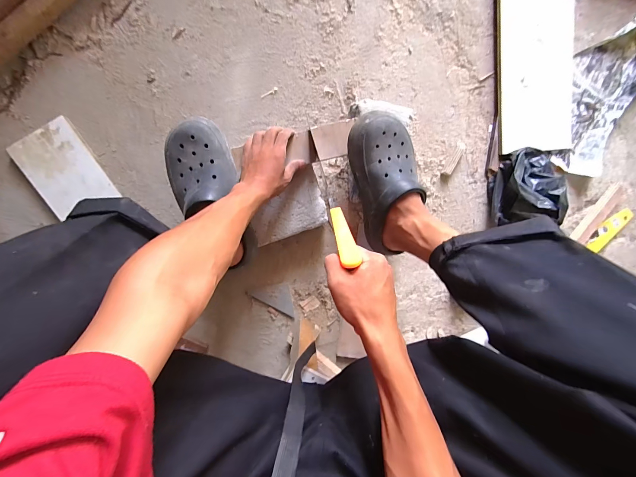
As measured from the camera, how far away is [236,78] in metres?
0.596

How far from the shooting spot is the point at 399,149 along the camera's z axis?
494 mm

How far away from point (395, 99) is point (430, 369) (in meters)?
0.548

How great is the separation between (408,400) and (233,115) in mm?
603

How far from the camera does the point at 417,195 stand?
48.3 centimetres

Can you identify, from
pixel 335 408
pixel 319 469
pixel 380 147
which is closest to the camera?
pixel 319 469

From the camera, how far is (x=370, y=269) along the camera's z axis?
30.7 centimetres

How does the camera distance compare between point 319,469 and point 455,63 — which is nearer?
point 319,469

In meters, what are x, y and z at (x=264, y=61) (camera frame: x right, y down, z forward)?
(-0.113, -0.377, 0.594)

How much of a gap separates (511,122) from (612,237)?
0.401 metres

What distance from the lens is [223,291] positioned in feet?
2.101

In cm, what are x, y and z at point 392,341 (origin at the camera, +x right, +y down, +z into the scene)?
(7.6, 10.4, 28.4)

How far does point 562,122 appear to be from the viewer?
650 millimetres

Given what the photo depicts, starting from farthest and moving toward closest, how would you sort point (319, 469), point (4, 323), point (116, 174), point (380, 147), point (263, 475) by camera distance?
point (116, 174)
point (380, 147)
point (319, 469)
point (263, 475)
point (4, 323)

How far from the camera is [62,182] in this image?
0.586 meters

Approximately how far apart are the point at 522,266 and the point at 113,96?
790 mm

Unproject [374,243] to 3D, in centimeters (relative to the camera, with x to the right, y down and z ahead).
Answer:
(11.3, 1.1, 56.1)

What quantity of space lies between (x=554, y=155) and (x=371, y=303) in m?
0.668

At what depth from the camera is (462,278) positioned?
0.366 meters

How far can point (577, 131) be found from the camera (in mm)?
652

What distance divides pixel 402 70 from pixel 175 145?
498 millimetres

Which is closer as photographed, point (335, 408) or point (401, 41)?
point (335, 408)

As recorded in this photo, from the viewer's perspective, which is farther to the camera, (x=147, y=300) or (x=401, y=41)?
(x=401, y=41)
